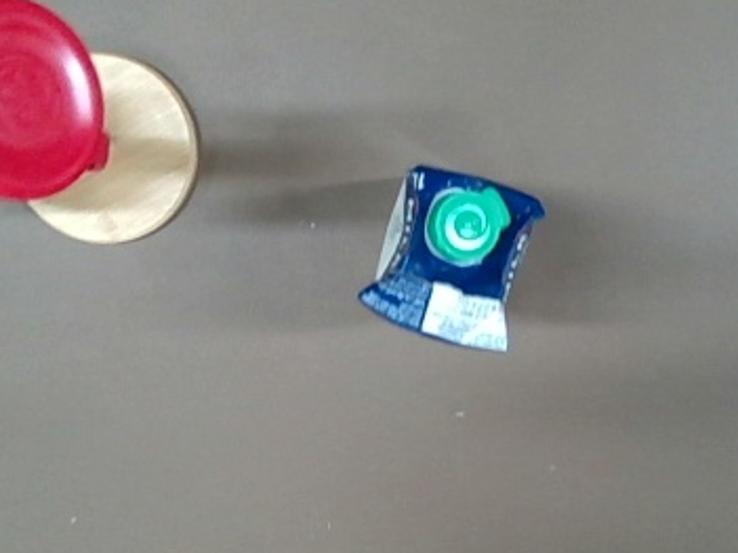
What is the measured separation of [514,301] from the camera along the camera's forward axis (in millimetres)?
554

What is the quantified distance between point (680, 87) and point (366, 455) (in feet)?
1.078

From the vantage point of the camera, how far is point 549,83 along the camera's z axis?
1.764ft

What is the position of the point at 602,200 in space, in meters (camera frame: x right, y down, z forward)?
(0.158, -0.051, 0.543)

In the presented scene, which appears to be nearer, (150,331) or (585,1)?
(585,1)

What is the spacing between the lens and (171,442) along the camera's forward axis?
58.1 centimetres

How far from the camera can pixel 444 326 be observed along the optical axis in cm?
35.7

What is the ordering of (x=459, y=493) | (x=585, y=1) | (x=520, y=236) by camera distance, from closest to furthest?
(x=520, y=236), (x=585, y=1), (x=459, y=493)

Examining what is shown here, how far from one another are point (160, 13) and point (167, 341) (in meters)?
0.219

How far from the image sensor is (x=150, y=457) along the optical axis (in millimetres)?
583

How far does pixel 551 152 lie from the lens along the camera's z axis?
0.542 m

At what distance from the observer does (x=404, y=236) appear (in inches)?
14.59

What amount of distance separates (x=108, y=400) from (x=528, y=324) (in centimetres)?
29.9

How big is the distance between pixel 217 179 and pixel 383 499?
250 mm

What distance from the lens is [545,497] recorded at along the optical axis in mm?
566

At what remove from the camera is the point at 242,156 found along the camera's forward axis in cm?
55.7

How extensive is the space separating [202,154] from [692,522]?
0.428 m

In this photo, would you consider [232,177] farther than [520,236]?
Yes

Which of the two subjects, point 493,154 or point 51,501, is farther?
point 51,501

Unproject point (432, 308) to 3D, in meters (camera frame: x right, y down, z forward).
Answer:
(0.028, 0.014, 0.357)

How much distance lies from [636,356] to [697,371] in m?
0.044

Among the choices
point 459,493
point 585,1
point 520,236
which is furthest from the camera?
point 459,493

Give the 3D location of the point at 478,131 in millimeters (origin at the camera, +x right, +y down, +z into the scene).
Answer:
(73, -96, 544)
